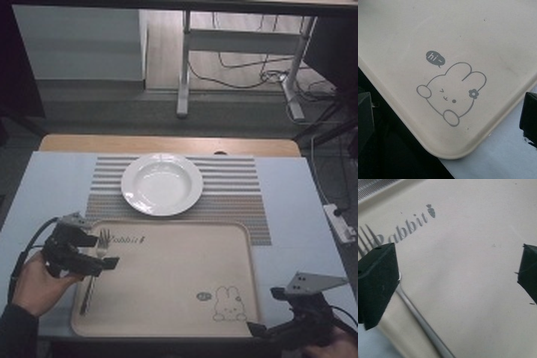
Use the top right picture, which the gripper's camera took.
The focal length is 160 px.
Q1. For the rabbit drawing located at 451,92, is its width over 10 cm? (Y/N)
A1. N.

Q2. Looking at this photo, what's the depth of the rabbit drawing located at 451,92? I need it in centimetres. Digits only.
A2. 19.2

